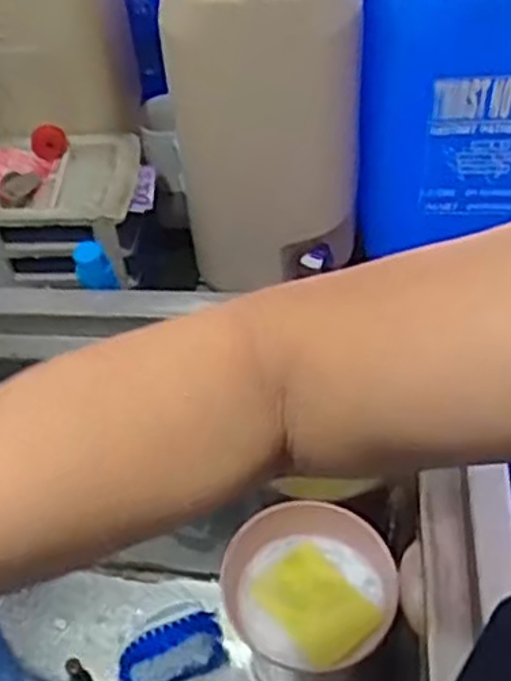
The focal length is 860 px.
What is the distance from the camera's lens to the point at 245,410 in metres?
0.31

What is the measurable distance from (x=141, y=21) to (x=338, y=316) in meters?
0.82

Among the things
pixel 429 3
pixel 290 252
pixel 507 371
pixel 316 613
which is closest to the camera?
pixel 507 371

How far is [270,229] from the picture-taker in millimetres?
867

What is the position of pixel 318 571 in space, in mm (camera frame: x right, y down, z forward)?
(55, 207, 792)

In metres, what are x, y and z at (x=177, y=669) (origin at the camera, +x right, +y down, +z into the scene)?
(-0.077, 0.321, 0.857)

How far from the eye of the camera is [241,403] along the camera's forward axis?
31.1 centimetres

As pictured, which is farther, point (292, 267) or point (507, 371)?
point (292, 267)

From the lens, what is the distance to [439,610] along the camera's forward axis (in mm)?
526

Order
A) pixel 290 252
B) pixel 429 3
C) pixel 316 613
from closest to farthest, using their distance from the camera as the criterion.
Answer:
pixel 429 3 < pixel 316 613 < pixel 290 252

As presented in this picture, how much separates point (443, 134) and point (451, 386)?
0.53m

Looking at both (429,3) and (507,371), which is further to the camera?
(429,3)

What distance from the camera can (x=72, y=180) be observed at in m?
0.89

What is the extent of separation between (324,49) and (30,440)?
502mm

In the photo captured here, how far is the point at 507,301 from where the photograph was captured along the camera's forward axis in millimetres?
265

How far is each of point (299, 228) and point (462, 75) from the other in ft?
0.75

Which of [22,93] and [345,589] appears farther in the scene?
[22,93]

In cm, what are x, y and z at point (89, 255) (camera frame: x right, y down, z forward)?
(-12.8, -6.6, 65.5)

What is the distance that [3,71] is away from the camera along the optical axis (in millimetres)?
879

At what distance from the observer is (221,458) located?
31.3 centimetres

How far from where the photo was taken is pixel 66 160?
89.4cm

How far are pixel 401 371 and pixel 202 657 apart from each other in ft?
2.17

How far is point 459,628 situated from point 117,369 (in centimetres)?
30.7
